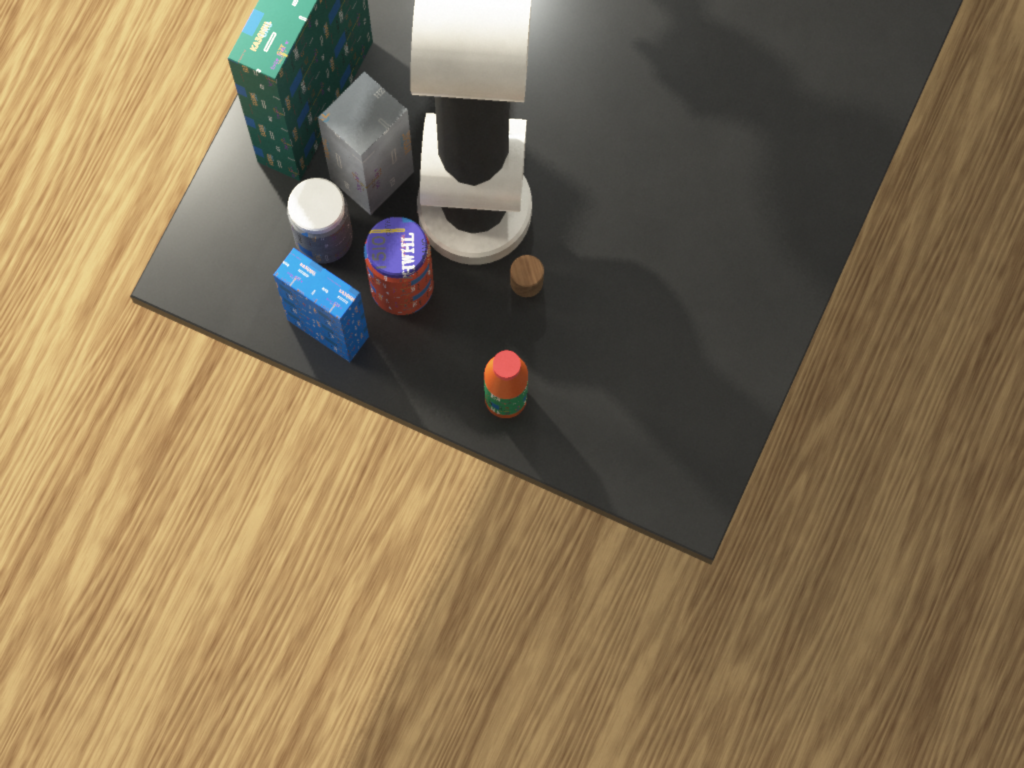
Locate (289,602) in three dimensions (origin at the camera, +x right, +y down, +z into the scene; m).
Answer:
(-0.330, 0.324, 3.359)

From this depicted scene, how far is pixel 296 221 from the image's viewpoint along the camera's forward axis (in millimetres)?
2513

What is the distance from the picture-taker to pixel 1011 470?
341.8cm

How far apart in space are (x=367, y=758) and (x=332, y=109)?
119.2 cm

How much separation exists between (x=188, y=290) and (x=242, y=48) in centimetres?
36.5

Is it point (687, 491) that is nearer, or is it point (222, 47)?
point (687, 491)

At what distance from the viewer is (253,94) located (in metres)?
2.426

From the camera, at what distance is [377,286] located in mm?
2524

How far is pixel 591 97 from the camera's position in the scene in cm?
267.9

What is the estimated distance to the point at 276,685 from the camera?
3.327 meters

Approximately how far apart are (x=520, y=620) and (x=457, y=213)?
3.212 ft

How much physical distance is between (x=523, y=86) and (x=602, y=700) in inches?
54.88

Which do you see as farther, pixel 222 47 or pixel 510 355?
pixel 222 47

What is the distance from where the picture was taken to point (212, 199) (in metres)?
2.643

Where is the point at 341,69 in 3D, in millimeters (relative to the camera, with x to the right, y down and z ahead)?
(-196, -362, 2603)

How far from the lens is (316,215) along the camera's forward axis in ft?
8.248

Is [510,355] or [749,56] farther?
[749,56]
